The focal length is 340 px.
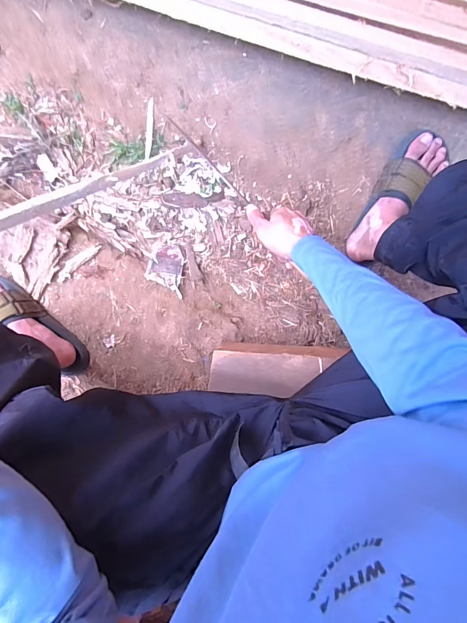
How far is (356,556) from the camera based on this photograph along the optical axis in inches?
8.49

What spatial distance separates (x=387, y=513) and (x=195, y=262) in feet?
2.05

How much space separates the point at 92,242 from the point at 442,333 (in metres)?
0.67

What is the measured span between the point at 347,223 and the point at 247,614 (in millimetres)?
685

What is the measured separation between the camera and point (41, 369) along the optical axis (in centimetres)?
51.2

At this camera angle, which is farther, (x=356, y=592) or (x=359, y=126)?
(x=359, y=126)

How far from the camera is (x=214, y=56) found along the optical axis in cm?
64.0

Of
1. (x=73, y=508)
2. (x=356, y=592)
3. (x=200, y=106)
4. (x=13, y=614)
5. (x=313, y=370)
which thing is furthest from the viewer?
(x=200, y=106)

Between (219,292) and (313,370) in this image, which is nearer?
(313,370)

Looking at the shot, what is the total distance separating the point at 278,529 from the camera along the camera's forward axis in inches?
10.53

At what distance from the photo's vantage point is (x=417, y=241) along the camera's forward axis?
48.7 centimetres

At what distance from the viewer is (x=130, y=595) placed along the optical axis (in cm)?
36.2

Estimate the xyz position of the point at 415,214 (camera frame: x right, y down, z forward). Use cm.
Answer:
(29.3, -15.7, 54.7)

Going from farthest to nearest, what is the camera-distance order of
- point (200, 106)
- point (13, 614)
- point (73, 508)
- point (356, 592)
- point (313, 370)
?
point (200, 106) > point (313, 370) > point (73, 508) > point (13, 614) > point (356, 592)

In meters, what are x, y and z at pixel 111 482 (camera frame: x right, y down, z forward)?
(-0.125, 0.176, 0.350)

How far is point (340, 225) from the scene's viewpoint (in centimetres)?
73.9

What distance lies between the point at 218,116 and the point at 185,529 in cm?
71.5

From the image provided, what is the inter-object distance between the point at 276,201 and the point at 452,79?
350 millimetres

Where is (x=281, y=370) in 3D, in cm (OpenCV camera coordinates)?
(8.5, 10.3, 59.9)

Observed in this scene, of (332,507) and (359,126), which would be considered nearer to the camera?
(332,507)

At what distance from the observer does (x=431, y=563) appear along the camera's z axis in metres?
0.19

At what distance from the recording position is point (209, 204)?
763mm

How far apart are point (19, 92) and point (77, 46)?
0.19 meters
